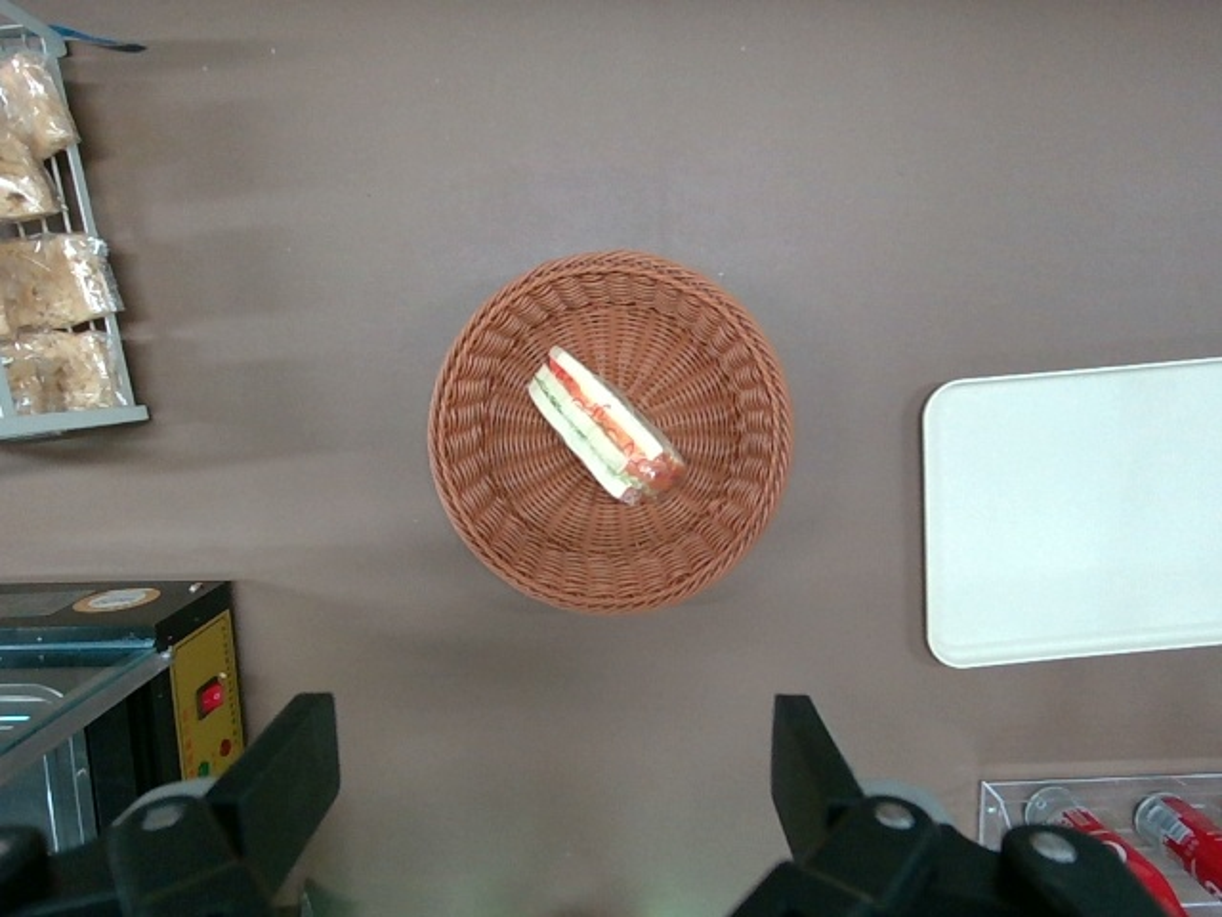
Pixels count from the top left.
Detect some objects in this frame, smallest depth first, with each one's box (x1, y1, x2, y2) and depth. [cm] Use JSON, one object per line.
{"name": "black yellow toaster machine", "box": [0, 581, 246, 850], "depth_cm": 50.1}
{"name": "plastic bread bag", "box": [527, 348, 685, 504], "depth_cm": 54.9}
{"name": "plastic bread bag", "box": [0, 342, 53, 415], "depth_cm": 54.9}
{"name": "plastic bread bag", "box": [0, 233, 122, 329], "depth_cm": 55.3}
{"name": "plastic bread bag", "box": [19, 332, 126, 411], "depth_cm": 56.9}
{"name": "brown wicker basket", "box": [428, 250, 792, 613], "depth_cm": 60.5}
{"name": "white rectangular tray", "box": [924, 359, 1222, 667], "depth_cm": 64.5}
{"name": "red soda can", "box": [1025, 787, 1188, 917], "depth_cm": 68.1}
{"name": "clear plastic tray", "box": [978, 774, 1222, 913], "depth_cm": 68.6}

